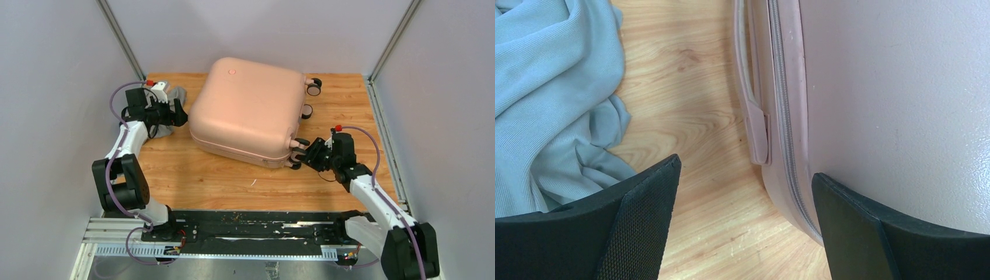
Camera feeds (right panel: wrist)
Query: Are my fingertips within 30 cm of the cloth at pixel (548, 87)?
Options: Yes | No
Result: Yes
